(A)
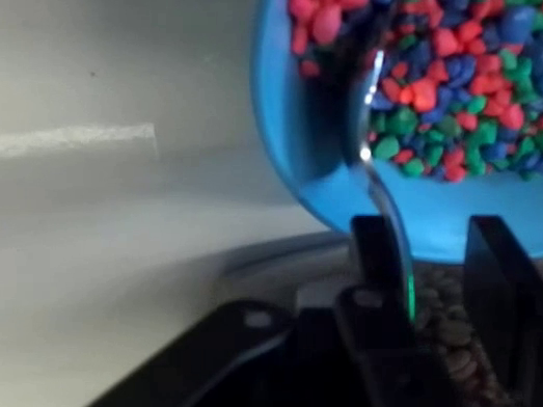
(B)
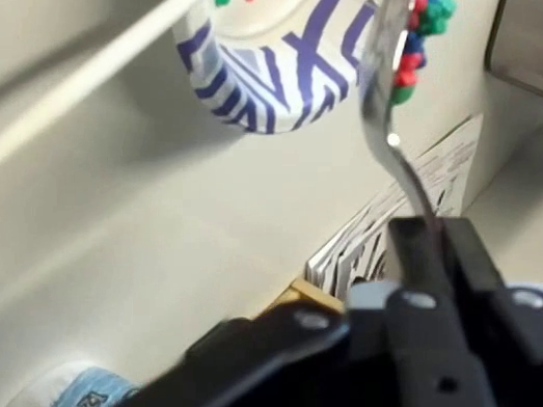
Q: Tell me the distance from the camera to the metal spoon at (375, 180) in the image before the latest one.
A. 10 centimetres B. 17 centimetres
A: B
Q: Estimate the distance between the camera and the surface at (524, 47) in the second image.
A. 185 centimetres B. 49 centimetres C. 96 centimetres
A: B
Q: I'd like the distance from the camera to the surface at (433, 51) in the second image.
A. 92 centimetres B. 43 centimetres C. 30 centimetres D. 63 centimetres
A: B
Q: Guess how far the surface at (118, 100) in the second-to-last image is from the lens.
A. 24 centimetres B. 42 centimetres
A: A
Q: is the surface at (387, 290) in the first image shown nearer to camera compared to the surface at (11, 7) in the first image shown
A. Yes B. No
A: A
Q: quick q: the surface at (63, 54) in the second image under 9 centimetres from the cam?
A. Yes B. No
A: B
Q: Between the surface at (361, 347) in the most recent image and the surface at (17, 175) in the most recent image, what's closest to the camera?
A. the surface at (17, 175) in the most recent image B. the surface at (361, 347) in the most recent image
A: B
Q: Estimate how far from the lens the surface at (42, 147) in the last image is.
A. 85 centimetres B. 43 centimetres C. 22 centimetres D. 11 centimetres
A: C
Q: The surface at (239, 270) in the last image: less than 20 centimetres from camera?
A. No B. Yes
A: A
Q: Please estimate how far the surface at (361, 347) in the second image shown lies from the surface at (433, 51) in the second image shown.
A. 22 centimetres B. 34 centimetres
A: B
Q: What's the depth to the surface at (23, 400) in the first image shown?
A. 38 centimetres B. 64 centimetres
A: A
